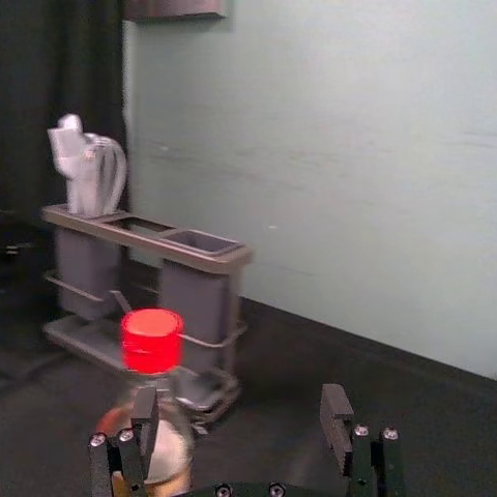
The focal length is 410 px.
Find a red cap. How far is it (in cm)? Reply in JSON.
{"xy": [151, 331], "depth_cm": 19.7}
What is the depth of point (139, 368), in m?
0.20
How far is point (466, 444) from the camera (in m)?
0.39
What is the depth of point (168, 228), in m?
0.42
